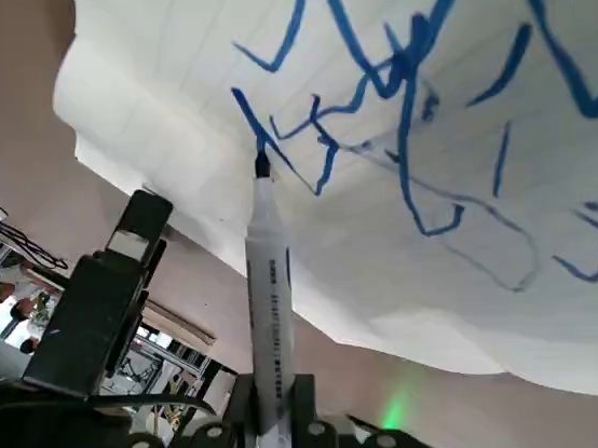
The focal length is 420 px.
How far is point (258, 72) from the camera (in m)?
0.101
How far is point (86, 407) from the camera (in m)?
0.213
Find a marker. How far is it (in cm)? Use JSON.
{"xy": [264, 242], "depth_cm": 13.1}
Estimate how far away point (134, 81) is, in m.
0.128
